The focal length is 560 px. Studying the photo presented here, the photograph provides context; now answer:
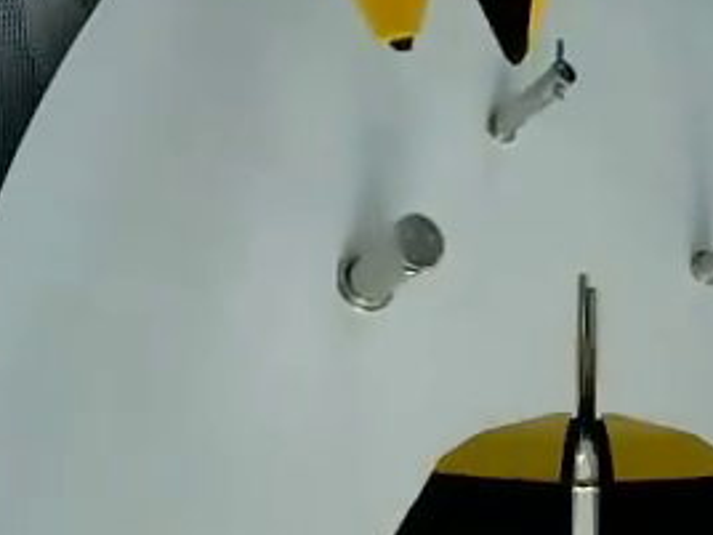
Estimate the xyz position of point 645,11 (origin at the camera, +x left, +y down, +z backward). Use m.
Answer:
(-0.226, -0.208, -0.380)

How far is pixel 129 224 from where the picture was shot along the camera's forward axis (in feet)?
0.747

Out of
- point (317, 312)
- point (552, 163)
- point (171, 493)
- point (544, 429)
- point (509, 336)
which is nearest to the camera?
point (544, 429)

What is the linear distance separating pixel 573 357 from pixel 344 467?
130 mm

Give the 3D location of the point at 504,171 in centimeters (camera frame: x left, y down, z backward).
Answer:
(-7.9, -5.1, -29.2)

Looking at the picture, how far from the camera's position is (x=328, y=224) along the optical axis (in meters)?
0.255

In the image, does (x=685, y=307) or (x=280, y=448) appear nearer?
(x=280, y=448)

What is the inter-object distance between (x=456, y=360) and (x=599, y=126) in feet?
0.604

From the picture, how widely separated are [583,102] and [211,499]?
0.307 meters

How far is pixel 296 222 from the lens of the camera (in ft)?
0.824

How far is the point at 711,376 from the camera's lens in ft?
0.972

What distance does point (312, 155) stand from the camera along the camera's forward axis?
0.857ft

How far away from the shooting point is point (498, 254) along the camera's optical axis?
10.89 inches

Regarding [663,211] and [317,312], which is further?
[663,211]

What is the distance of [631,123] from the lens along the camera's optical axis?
0.335m

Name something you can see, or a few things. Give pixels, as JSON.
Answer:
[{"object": "cotter pin", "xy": [581, 365]}]

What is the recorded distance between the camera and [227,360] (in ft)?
0.744

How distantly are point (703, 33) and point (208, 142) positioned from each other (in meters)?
0.433
